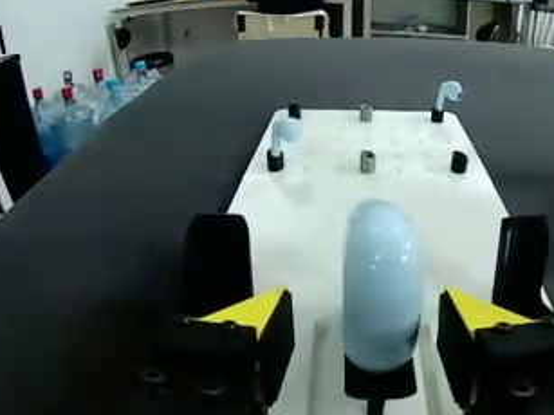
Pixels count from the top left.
Point (278,92) closer than point (295,24)?
A: Yes
B: No
Answer:
A
The pale earbud case located at (381,282) and point (414,96): which is further from the camera?
A: point (414,96)
B: the pale earbud case located at (381,282)
Answer:
A
How far off is point (515,170) from whoever took this picture?
A: 46.9 cm
B: 23.1 cm
Answer:
B
Need depth of point (296,87) from the camera.
A: 40.9 cm
B: 28.5 cm
Answer:
A
Identify the one closer to the camera: point (399,271) or point (192,20).
A: point (399,271)
B: point (192,20)
Answer:
A
